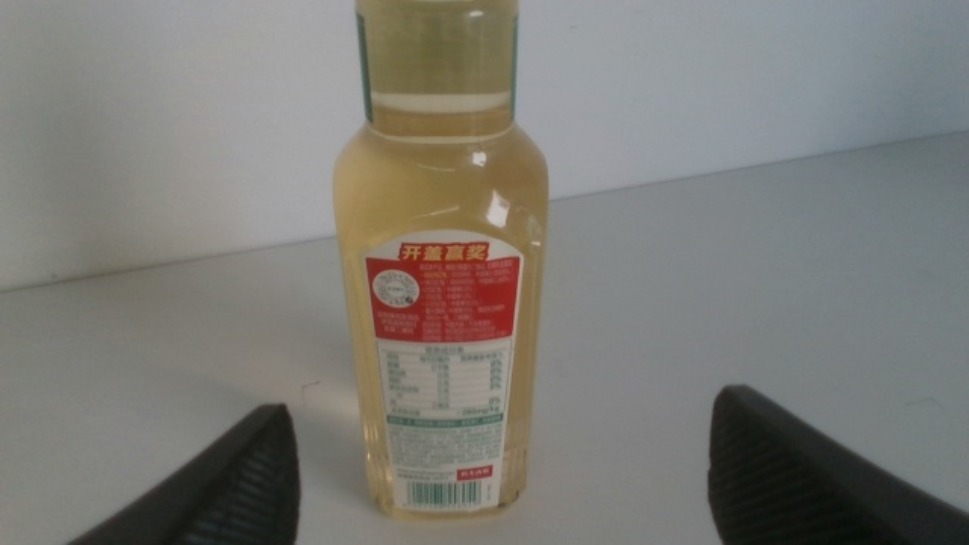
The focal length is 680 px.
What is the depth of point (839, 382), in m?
0.328
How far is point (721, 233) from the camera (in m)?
0.440
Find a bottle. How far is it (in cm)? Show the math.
Location: (439, 173)
Edge pixels: (341, 258), (542, 258)
Apparent size = 542 - 341 = 201 px
Physical size ≈ 6.1 cm
Depth = focal length × physical size / apparent size = 680 × 6.1 / 201 = 20.6 cm
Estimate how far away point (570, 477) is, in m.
0.281
